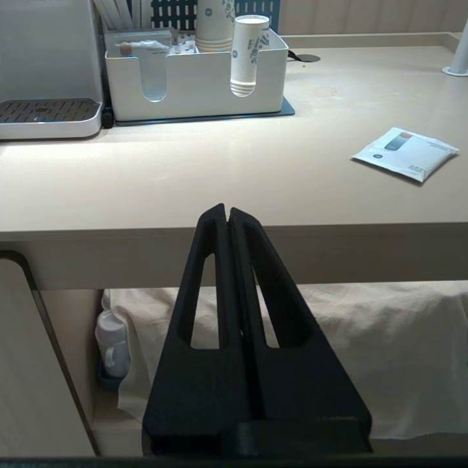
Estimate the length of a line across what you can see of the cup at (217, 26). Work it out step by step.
Actual size ~ 6.4 cm
Edges: (195, 26), (233, 26)
Apparent size = 233 - 195 = 38 px
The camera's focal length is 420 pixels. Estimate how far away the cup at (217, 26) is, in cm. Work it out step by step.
Distance = focal length * actual size / apparent size = 420 * 6.4 / 38 = 70.7 cm
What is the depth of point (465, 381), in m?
0.784
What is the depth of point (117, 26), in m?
0.651
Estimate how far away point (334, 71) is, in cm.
86.9
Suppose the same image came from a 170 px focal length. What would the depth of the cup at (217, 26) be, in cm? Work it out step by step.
Distance = focal length * actual size / apparent size = 170 * 6.4 / 38 = 28.6 cm
